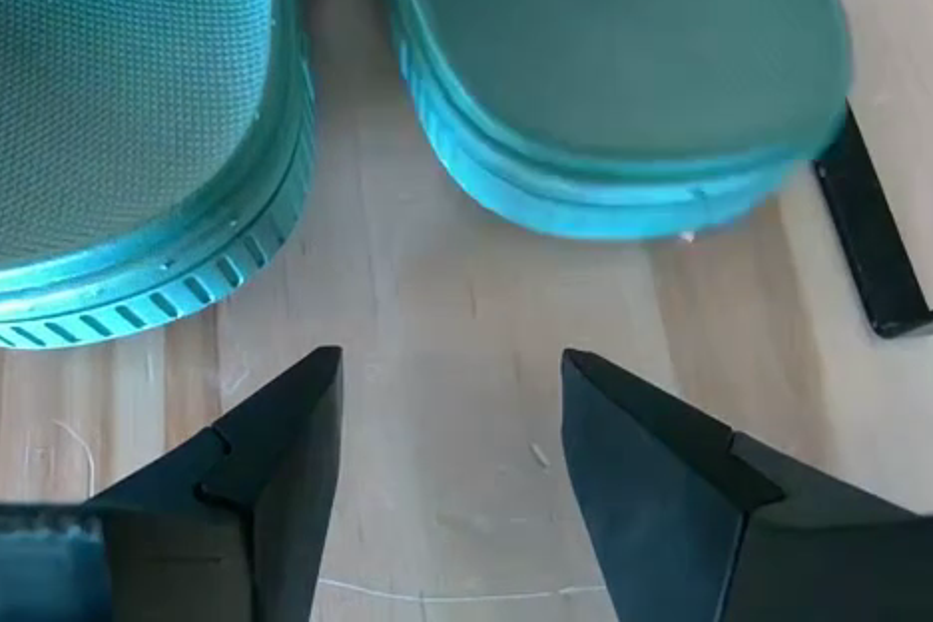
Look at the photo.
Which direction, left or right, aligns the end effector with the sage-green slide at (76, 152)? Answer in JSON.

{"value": "left"}

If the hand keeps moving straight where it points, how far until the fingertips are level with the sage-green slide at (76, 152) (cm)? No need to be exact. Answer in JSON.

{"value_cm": 1}

